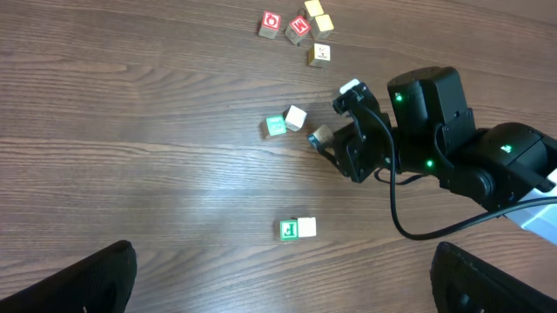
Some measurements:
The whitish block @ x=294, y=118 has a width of 3.5 centimetres.
